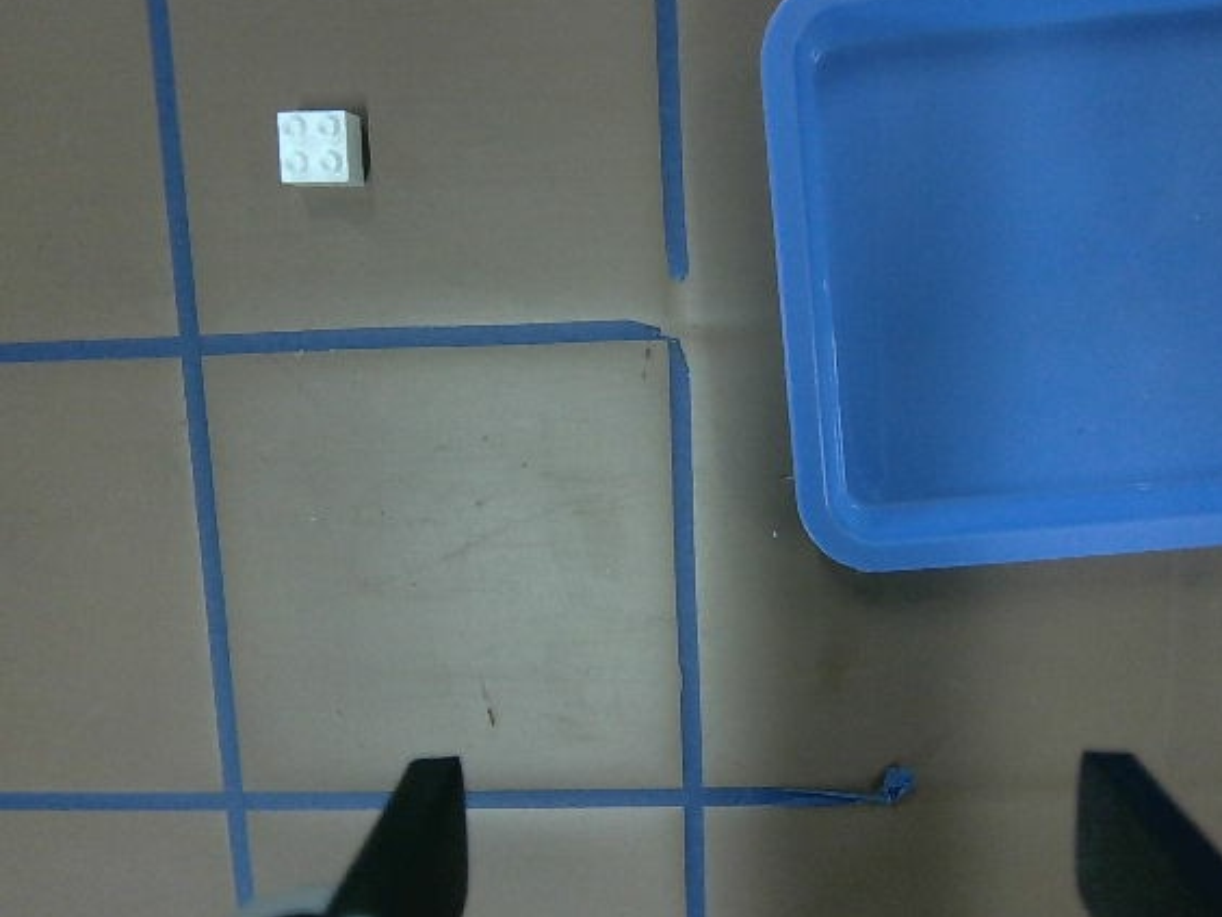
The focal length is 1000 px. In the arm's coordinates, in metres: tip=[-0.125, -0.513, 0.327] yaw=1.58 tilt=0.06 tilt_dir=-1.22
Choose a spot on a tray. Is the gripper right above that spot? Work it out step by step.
Tray: at (1080, 174)
Going straight down, the gripper lands at: (761, 436)
Error right in the picture ≈ 0.148 m
Error up in the picture ≈ 0.124 m
Picture right, in the arm's axes = (cos(yaw), sin(yaw)) = (cos(1.58), sin(1.58)) = (-0.009, 1.000)
Picture up, in the arm's axes = (-sin(yaw), cos(yaw)) = (-1.000, -0.009)
Move = error right × picture right + error up × picture up = 0.148 × (-0.009, 1.000) + 0.124 × (-1.000, -0.009) = (-0.125, 0.147) m
Target = tip + move = (-0.125, -0.513) + (-0.125, 0.147) = (-0.250, -0.366) m
Length of the move = √((-0.125)² + 0.147²) = 0.193 m
Lined up (within 0.02 m)? 0.193 ≥ 0.02, so no
